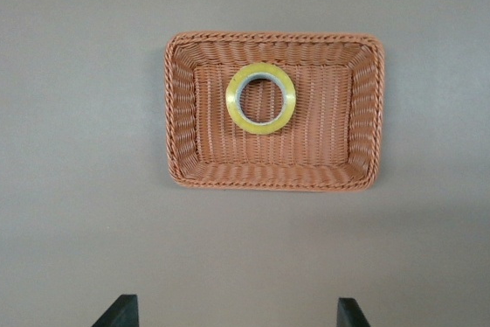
- the tape at pixel (260, 98) distance to camera: 59.4 cm.
- the brown wicker basket at pixel (366, 114) span across: 34.5 cm.
- the brown wicker basket at pixel (366, 114) distance from lens: 55.4 cm.
